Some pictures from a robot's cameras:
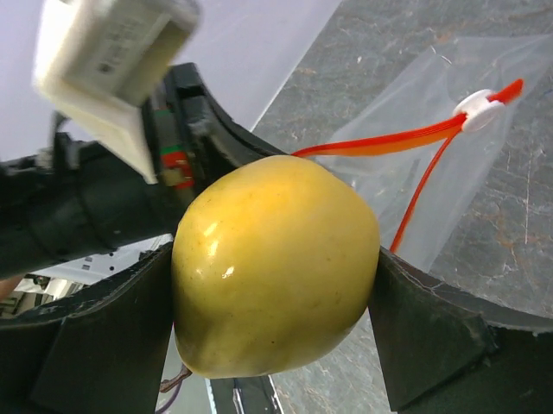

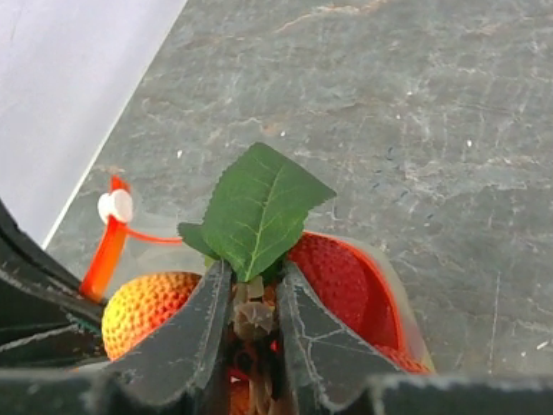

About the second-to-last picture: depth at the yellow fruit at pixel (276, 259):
0.103 m
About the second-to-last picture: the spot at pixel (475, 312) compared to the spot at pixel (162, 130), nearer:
the spot at pixel (475, 312)
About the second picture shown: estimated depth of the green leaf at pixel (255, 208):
0.153 m
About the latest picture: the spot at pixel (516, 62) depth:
0.455 m
